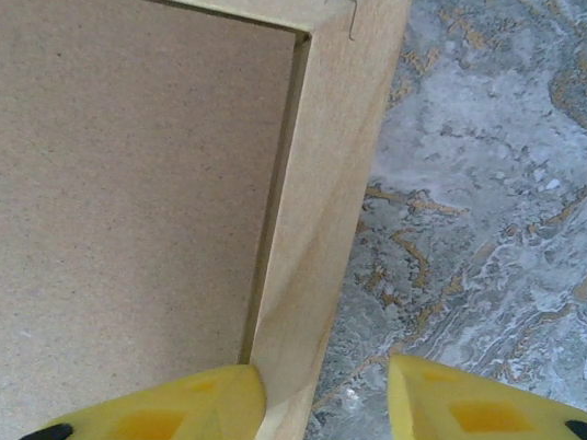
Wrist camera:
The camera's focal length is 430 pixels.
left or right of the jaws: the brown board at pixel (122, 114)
My answer: left.
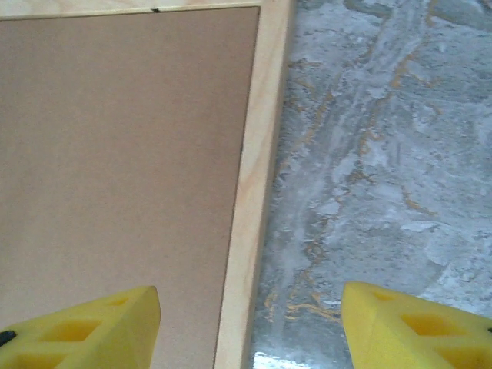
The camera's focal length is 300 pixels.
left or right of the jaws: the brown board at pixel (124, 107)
My answer: left.
